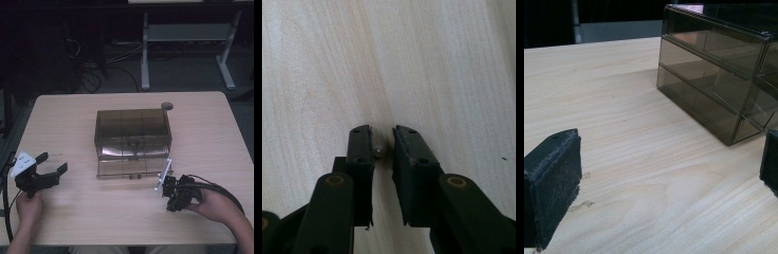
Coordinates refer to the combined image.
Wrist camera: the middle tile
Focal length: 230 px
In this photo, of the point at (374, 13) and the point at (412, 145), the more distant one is the point at (374, 13).
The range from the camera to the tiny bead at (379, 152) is 110 millimeters.
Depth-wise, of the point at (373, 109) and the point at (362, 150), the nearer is the point at (362, 150).
